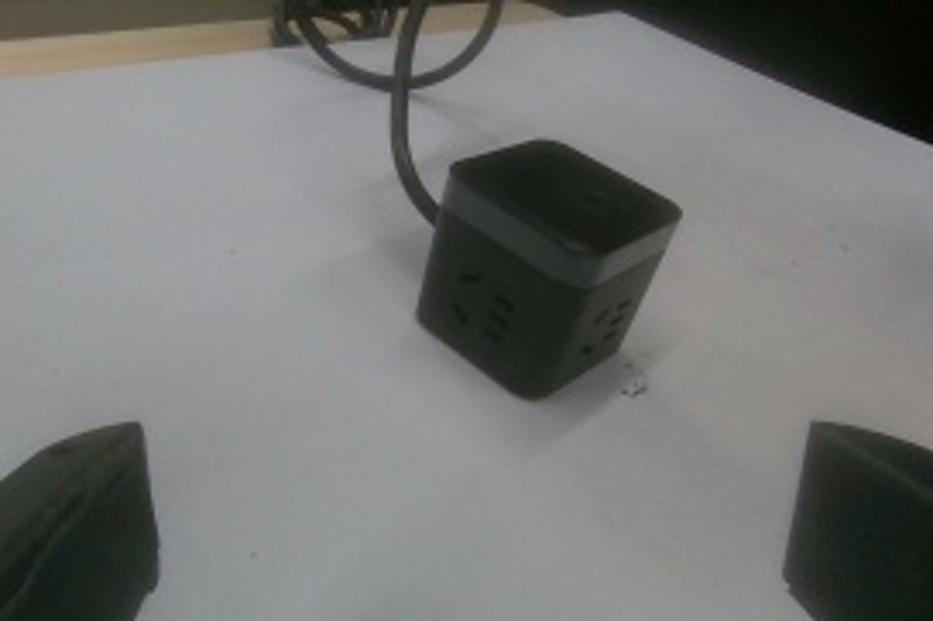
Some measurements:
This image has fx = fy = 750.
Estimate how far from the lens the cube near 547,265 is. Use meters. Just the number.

0.213

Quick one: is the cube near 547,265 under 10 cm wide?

yep

